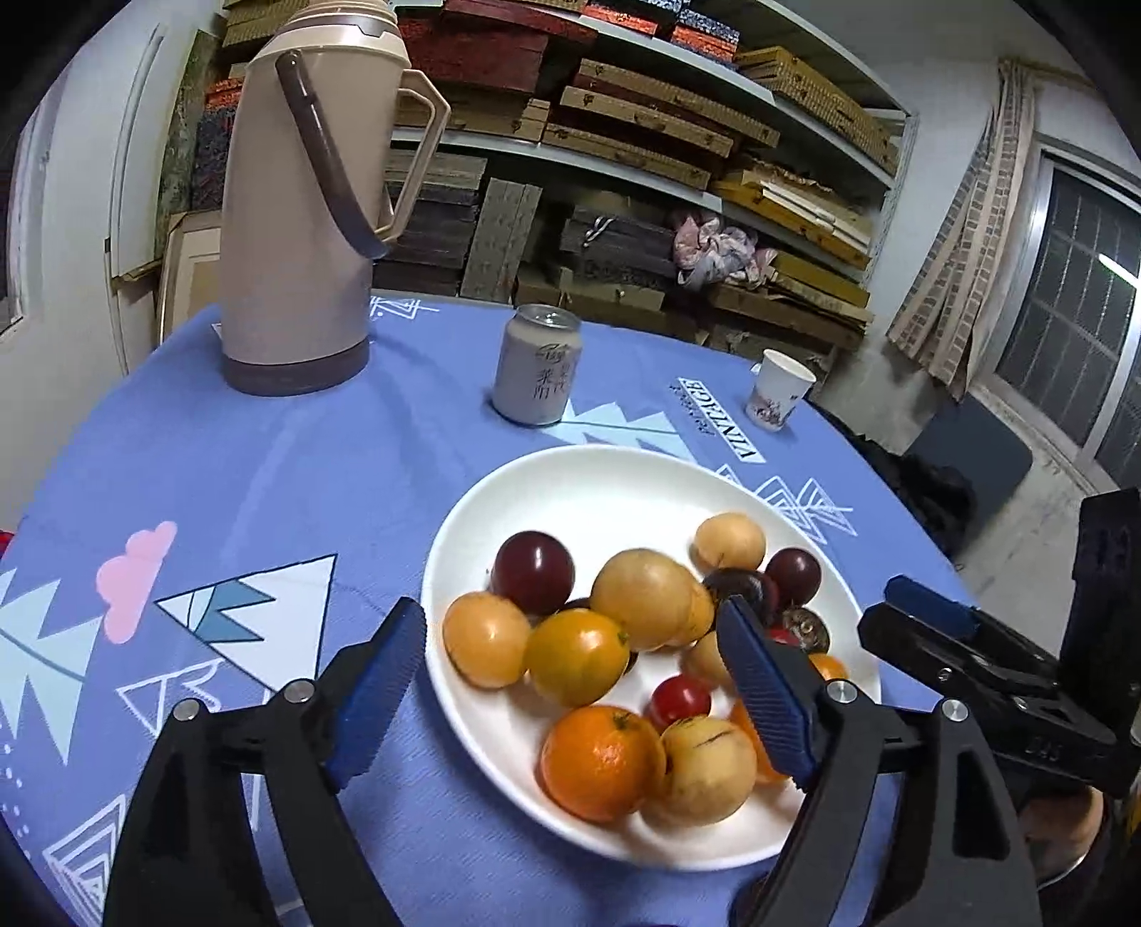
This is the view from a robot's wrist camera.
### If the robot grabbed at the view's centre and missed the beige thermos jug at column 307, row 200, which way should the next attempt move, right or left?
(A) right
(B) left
B

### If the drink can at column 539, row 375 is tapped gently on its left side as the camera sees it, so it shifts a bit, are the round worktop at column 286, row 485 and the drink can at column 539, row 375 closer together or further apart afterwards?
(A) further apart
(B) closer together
A

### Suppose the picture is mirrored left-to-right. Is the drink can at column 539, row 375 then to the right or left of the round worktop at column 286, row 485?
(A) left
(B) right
A

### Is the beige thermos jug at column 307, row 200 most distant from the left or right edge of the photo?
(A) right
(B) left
A

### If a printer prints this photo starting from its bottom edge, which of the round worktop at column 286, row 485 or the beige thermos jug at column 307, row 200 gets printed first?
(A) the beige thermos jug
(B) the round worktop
B

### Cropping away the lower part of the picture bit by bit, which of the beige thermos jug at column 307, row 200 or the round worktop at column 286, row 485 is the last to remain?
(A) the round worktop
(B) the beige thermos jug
B

